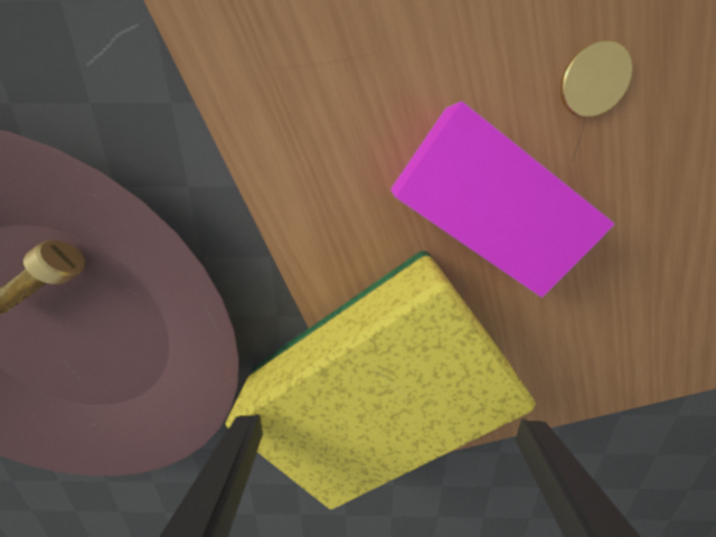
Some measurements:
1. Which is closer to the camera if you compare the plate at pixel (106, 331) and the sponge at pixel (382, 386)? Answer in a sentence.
The sponge sits closer.
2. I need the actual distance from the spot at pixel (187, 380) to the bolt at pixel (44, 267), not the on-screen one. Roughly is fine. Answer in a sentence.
My estimate is 0.07 m.
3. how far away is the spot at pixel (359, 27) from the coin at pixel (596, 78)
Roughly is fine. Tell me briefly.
Close to 0.08 m.
